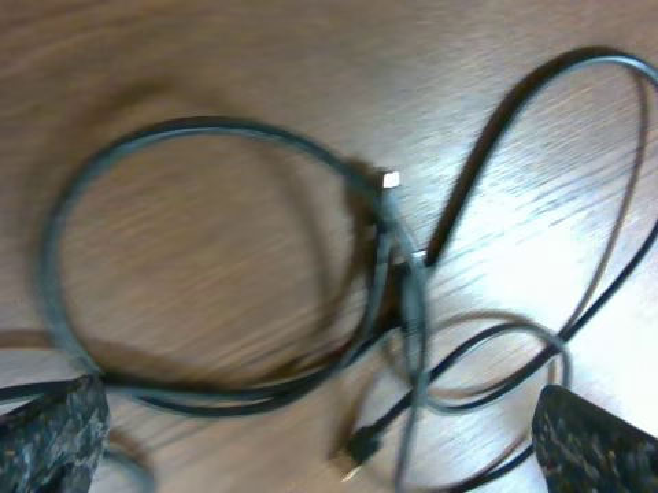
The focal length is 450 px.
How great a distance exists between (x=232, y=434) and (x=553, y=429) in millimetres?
167

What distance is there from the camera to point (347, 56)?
171 mm

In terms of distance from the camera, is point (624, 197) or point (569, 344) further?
point (569, 344)

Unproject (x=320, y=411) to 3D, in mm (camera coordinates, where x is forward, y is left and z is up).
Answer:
(233, 5, -87)

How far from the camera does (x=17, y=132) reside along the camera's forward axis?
0.141 meters

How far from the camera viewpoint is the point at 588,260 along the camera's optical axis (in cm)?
27.1

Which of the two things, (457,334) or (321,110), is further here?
(457,334)

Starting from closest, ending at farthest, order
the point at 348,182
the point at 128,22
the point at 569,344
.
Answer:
the point at 128,22 → the point at 348,182 → the point at 569,344

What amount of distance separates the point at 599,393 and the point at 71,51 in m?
0.389

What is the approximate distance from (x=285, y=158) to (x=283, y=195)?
0.050 ft

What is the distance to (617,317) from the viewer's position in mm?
306

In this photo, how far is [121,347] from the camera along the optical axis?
7.07 inches

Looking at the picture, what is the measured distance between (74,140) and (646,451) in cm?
16.9

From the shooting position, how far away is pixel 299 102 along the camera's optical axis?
0.171m

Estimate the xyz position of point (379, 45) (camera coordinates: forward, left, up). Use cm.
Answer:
(17.4, -2.0, 7.9)

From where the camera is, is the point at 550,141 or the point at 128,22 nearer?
the point at 128,22

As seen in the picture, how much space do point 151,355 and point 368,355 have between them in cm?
10.4

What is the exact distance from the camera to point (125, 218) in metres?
0.162

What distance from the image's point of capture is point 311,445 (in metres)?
0.240

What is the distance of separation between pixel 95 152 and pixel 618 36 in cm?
24.3

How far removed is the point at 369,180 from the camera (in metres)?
0.194

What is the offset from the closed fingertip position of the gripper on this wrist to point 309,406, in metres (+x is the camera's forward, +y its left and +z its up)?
(0.134, 0.010, -0.048)

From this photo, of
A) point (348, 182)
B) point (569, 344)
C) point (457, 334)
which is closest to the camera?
point (348, 182)

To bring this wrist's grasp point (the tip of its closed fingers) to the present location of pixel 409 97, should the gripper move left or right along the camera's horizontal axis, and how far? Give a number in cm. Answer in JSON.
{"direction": "right", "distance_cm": 3.4}

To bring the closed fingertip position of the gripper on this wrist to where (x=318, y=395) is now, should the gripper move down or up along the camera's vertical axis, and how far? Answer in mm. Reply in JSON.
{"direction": "down", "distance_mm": 43}

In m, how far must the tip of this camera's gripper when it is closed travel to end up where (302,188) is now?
0.107

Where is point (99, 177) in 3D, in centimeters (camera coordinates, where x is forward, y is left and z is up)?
(15.4, 8.0, 2.4)
